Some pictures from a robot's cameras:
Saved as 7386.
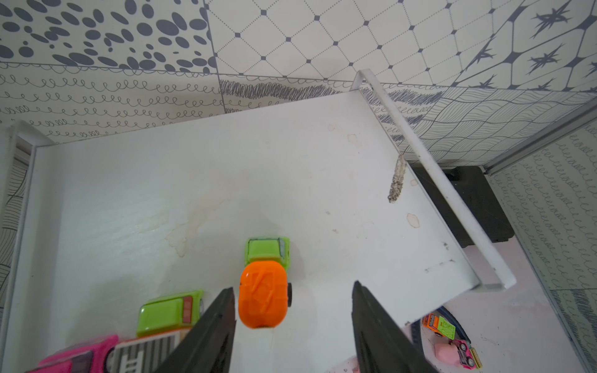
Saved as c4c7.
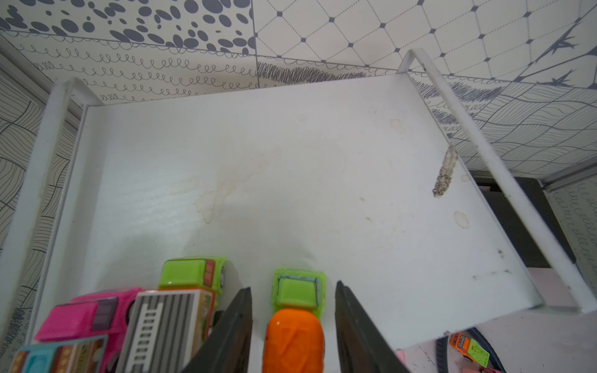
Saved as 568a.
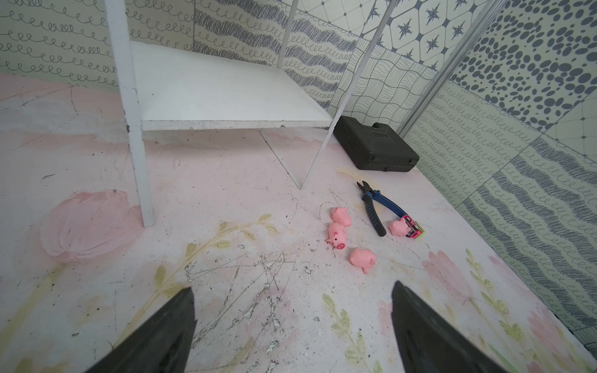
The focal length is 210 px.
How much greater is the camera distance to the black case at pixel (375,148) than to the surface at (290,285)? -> 11.2 inches.
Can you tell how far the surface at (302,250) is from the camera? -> 14.2 inches.
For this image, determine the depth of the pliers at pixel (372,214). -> 18.5 inches.
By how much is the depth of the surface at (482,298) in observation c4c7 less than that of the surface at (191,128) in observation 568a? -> 4.1 inches.
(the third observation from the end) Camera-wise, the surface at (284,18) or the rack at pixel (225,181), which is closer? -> The rack at pixel (225,181).
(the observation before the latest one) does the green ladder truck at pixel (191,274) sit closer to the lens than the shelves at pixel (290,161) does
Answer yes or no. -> Yes.
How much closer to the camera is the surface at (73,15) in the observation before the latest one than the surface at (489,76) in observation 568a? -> 14.4 inches.
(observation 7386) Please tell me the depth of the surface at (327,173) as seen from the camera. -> 7.2 inches.
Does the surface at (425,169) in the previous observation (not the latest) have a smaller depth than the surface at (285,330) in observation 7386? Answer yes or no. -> No.
